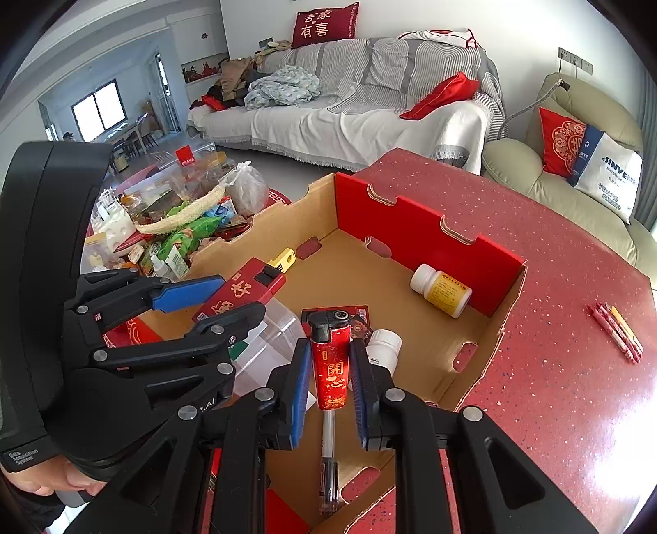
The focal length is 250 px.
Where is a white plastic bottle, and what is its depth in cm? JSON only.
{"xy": [450, 295], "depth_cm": 22.8}
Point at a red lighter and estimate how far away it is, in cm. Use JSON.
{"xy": [329, 325], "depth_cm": 10.9}
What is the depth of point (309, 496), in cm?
15.1
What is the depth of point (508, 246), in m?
0.310
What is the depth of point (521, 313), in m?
0.239
